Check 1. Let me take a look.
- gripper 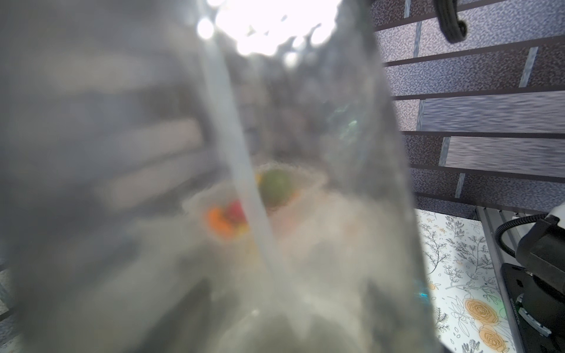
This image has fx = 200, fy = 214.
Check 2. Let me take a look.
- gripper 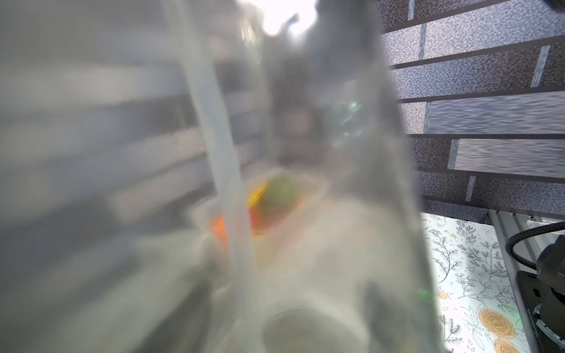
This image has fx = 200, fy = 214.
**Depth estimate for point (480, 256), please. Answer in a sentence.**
From the lens, point (480, 256) is about 40.5 cm away.

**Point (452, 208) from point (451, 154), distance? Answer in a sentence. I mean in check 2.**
From point (452, 208) to point (451, 154) it is 15.1 cm.

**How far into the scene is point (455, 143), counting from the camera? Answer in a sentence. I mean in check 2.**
From the look of it, point (455, 143) is 52.0 cm from the camera.

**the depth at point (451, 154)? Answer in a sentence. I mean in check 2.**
The camera is separated from point (451, 154) by 53.3 cm.

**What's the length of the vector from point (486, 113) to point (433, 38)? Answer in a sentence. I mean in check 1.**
Measured in 3D, the distance from point (486, 113) to point (433, 38) is 21.2 cm.

